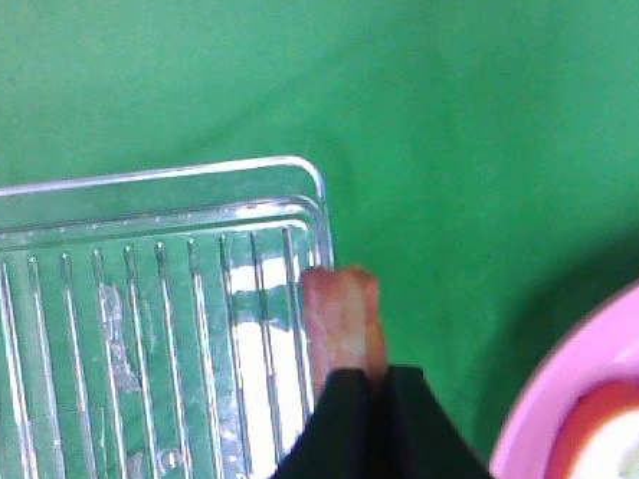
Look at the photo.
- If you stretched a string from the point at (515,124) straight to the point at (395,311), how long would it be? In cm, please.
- roughly 7.7cm
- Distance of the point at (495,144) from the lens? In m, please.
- Close to 0.241m.
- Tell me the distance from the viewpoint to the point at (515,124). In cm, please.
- Estimated at 24.0cm.
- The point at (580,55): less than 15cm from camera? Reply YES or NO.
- NO
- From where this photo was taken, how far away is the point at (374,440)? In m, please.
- I'd estimate 0.105m.
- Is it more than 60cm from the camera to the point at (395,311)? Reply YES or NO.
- NO
